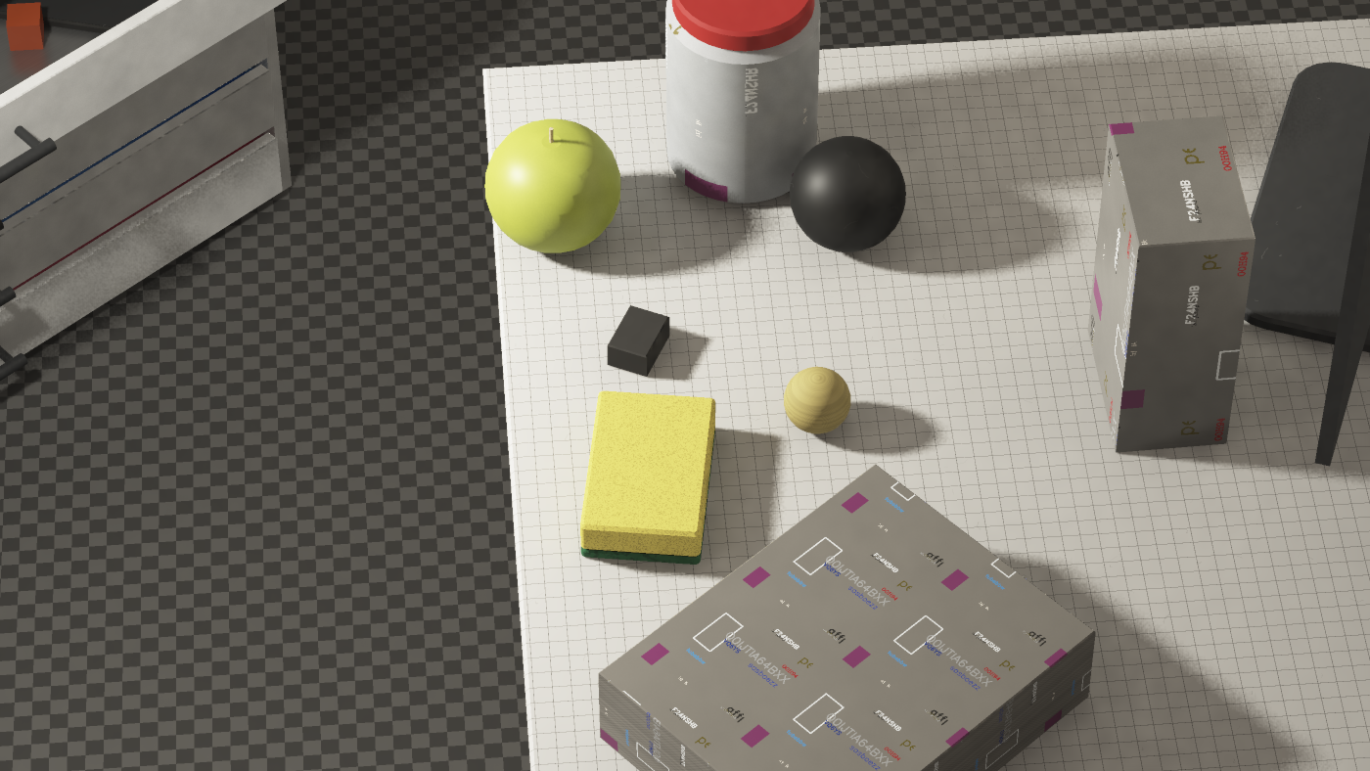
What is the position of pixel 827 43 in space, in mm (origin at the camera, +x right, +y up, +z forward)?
(130, 313, 3894)

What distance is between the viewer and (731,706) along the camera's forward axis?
216.6 cm

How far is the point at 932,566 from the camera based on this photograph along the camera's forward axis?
2228 millimetres

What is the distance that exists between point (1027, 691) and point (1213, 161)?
1.017 ft

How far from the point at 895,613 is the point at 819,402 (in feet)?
0.57

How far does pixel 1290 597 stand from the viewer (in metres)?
2.29

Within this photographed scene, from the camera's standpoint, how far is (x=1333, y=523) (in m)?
2.32

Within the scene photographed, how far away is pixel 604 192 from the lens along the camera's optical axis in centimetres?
241.7

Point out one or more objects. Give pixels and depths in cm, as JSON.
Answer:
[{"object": "box", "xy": [1169, 283], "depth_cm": 225.3}, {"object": "block", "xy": [638, 340], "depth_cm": 238.7}]

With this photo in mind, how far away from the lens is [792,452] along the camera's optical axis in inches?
92.69

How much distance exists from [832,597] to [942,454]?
0.17 m

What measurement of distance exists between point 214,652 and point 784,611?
1.29 metres

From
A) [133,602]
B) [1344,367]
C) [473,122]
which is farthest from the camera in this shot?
[473,122]

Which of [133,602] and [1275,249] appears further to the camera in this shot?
[133,602]

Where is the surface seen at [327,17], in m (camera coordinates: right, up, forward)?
(-0.329, 0.339, 3.918)

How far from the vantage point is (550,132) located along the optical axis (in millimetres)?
2408

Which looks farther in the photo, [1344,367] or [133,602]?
[133,602]

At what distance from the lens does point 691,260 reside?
2452mm
